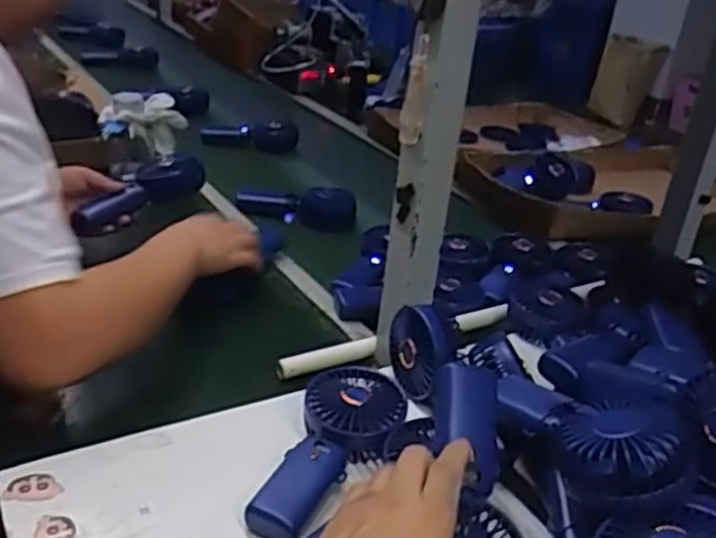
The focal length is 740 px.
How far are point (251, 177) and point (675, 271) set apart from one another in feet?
2.77

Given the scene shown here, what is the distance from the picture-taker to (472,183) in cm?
148.1

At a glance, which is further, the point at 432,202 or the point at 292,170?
the point at 292,170

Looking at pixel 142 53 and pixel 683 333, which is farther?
pixel 142 53

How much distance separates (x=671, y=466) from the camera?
1.569 feet

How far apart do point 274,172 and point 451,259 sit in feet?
1.88

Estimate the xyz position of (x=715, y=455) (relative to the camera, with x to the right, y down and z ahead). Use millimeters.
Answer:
(253, 132, 524)

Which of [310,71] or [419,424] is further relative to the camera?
[310,71]

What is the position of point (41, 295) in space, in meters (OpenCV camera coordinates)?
(-0.246, 0.021, 0.580)

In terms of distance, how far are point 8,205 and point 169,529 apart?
0.922 ft

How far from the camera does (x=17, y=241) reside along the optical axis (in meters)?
0.59

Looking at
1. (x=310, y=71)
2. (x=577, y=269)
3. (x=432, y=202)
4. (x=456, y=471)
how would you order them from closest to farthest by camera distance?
(x=456, y=471), (x=432, y=202), (x=577, y=269), (x=310, y=71)

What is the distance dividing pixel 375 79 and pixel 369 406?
5.029 ft

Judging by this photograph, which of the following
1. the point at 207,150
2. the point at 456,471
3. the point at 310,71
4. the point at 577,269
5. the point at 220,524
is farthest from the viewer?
the point at 310,71

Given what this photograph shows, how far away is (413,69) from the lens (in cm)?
63.8

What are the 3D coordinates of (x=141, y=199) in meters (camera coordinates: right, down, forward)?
(-0.283, -0.090, 0.974)

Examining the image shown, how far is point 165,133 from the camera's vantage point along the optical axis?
1.20 meters

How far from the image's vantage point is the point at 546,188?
1.44 metres

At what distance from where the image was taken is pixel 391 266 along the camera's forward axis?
72.8 centimetres

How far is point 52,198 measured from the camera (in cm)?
62.7

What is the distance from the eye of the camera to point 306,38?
2176mm

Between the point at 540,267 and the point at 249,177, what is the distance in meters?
0.66

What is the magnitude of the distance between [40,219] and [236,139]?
93.2 cm
